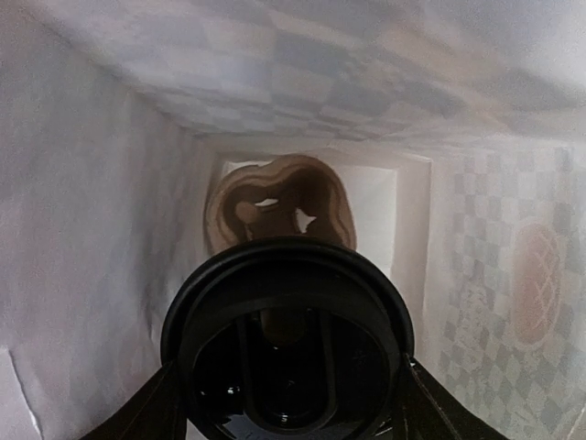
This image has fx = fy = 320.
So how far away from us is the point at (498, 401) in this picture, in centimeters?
~15.2 cm
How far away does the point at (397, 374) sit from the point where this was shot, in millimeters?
~86 mm
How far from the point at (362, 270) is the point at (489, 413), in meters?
~0.175 m
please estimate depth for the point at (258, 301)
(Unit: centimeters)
~7.9 cm
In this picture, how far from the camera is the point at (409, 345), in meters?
~0.094 m
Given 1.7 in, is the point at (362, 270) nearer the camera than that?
Nope
